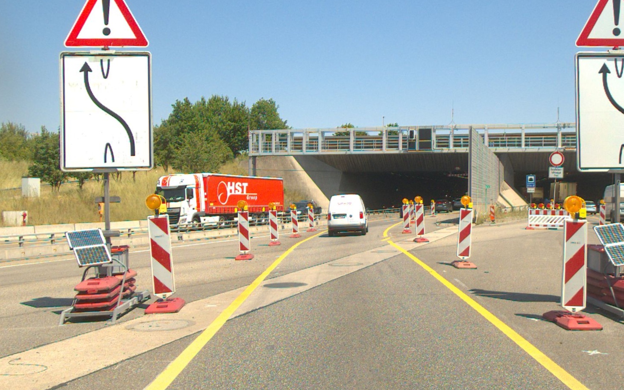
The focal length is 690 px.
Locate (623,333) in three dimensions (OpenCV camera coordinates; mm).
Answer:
(3578, 1516, 7731)

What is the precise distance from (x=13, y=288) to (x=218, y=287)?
15.0 ft

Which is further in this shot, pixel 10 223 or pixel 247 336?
pixel 10 223

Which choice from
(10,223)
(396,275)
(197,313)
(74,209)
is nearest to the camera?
(197,313)

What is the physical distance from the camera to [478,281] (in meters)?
12.2

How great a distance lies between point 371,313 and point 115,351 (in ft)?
11.5

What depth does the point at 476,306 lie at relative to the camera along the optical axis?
9.55 meters

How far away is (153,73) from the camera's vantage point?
10072mm

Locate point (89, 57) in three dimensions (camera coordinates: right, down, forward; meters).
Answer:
(-3.13, -1.84, 9.89)

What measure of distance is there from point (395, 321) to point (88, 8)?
19.5ft

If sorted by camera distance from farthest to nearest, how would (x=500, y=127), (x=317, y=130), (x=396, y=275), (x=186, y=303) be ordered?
(x=317, y=130), (x=500, y=127), (x=396, y=275), (x=186, y=303)

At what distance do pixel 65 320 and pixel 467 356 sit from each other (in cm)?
550

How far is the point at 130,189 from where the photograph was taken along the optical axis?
210 ft

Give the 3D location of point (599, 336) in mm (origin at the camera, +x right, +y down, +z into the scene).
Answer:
(3216, 1515, 7568)

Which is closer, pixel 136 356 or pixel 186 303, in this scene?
pixel 136 356

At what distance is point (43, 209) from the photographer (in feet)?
170

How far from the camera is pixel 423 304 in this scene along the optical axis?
9748 millimetres

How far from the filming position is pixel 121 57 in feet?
32.5

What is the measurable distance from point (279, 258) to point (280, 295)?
7.57 metres

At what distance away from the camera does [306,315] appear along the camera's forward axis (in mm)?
8813

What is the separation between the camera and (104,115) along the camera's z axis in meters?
9.89

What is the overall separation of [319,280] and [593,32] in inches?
238

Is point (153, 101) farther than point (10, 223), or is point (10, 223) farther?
point (10, 223)
